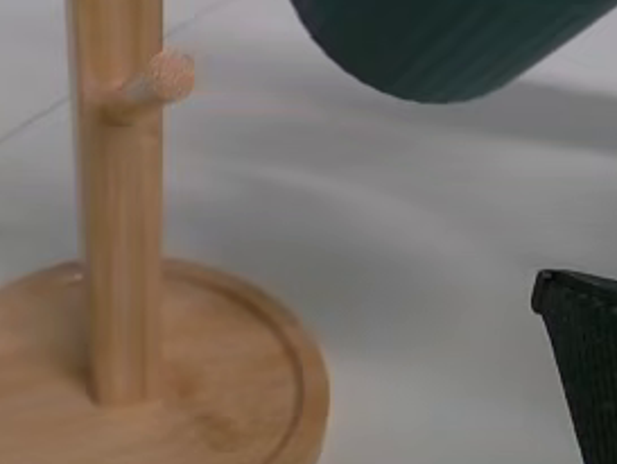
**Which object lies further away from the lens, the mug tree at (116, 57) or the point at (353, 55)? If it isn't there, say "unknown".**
point at (353, 55)

